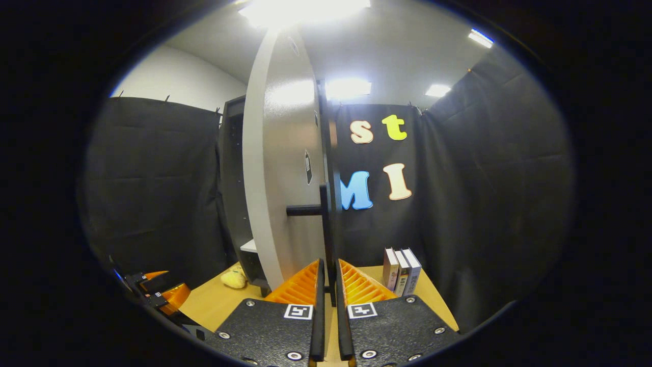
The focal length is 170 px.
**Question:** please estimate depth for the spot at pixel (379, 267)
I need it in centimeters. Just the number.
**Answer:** 80.6

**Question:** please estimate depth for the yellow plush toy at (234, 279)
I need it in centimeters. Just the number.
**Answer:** 59.2

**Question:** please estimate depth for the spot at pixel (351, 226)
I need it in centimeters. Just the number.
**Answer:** 110.0

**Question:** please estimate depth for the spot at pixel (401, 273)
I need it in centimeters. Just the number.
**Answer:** 45.4

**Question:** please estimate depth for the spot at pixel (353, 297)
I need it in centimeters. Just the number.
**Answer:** 7.3

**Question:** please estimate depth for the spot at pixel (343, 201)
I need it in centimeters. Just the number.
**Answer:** 114.5

